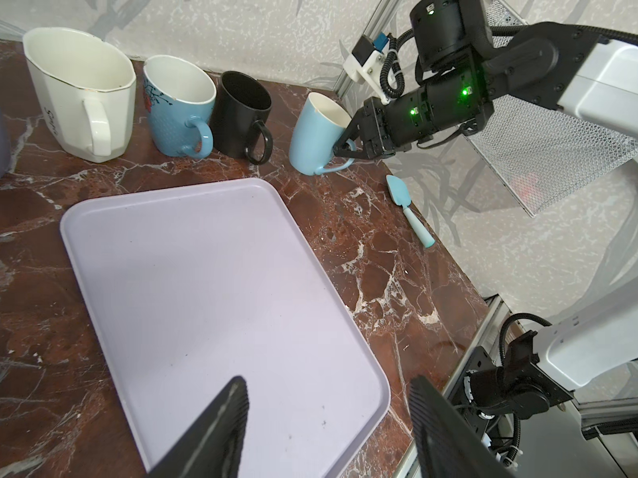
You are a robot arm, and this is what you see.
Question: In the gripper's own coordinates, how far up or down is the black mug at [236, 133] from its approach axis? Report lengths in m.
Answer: Up by 0.036m

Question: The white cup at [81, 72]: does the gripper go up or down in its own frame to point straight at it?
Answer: Up

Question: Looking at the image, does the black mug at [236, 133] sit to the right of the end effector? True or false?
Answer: False

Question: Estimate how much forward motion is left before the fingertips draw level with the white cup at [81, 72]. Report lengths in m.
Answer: 0.286m

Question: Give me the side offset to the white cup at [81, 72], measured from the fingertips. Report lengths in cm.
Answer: Left by 27.1cm

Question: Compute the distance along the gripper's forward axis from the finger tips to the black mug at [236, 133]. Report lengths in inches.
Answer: 15.3in

